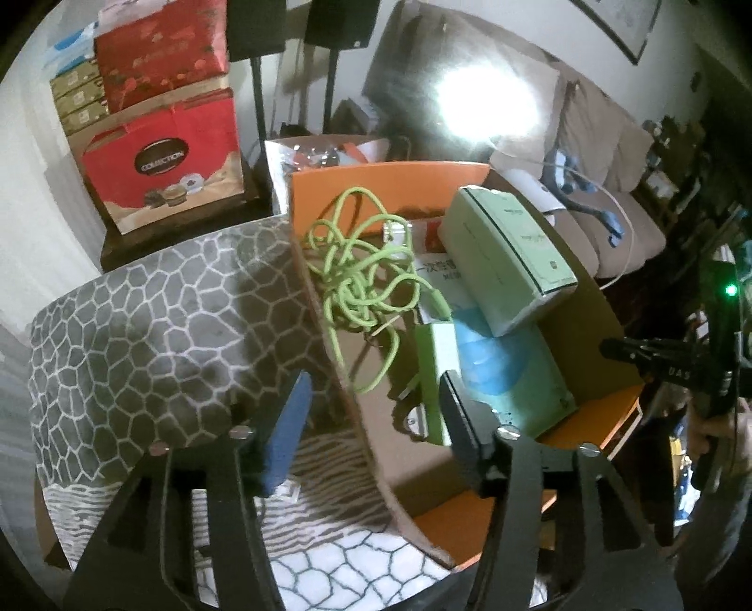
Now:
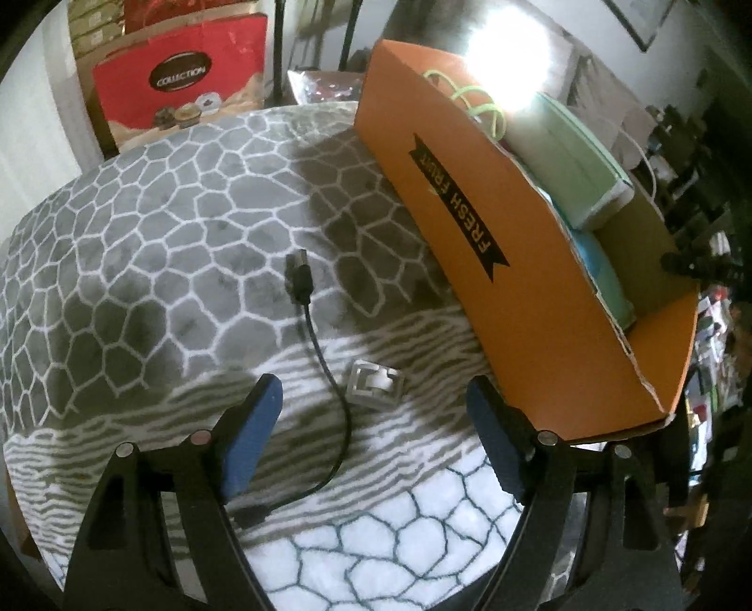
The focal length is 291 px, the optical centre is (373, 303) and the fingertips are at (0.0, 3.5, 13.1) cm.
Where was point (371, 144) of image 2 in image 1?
[299, 273]
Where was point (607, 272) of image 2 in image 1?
[536, 370]
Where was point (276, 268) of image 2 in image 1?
[219, 400]
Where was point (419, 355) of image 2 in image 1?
[315, 467]
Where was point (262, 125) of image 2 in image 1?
[214, 253]
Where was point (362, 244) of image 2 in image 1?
[280, 380]
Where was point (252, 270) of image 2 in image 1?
[205, 400]
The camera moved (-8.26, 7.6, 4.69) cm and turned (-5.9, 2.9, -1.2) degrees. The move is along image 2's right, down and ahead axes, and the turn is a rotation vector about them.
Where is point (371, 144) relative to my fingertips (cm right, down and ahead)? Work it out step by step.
In image 1: (299, 273)
Lens distortion: too large to triangulate
Estimated depth ≈ 21.8 cm
Right of the camera ≈ -0.2 cm
Down from the camera ≈ -13.3 cm
From the fingertips = (right, down, depth) - fingertips = (-0.2, -13.3, 21.8) - (0.0, 3.5, 13.1) = (-0.2, -16.8, 8.7) cm
Would closing now pinch that exact spot? no
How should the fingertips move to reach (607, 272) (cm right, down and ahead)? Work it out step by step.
In image 1: (536, 370)
Lens distortion: too large to triangulate
Estimated depth ≈ 21.6 cm
Right of the camera ≈ 23.0 cm
Down from the camera ≈ -3.0 cm
From the fingertips = (right, down, depth) - fingertips = (23.0, -3.0, 21.6) - (0.0, 3.5, 13.1) = (23.0, -6.5, 8.5) cm
Would closing now pinch that exact spot? no
